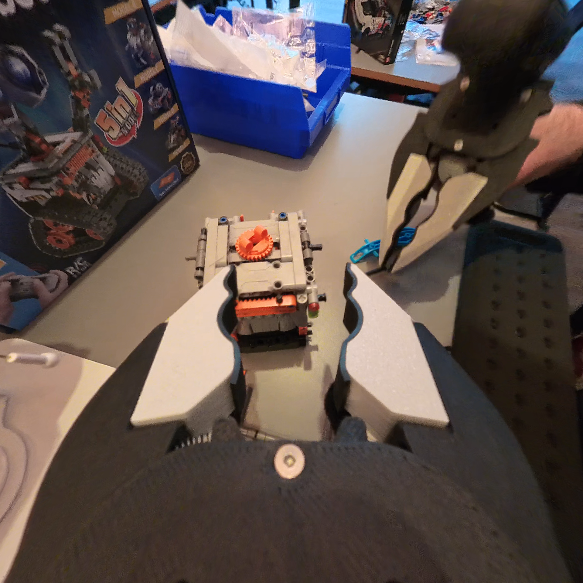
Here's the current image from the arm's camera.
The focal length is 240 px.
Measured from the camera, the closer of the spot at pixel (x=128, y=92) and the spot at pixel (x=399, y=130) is the spot at pixel (x=128, y=92).
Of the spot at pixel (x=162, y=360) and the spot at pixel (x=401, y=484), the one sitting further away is the spot at pixel (x=162, y=360).
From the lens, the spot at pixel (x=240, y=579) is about 36 mm away.
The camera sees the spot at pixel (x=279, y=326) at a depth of 221 mm.
